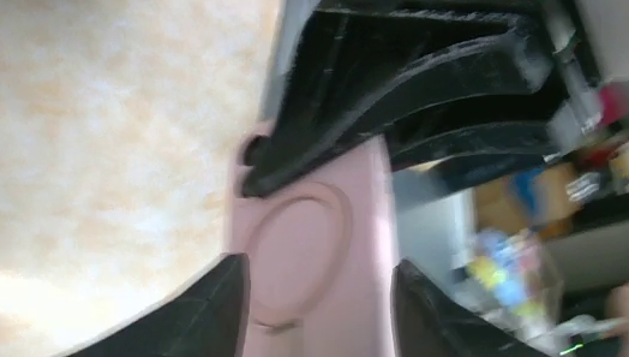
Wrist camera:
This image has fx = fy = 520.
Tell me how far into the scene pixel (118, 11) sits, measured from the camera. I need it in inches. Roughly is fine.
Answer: 19 in.
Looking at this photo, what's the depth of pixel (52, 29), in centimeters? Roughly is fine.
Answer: 41 cm.
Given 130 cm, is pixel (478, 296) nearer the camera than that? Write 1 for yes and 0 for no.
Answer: 1
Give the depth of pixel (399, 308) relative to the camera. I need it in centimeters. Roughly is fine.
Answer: 13 cm.
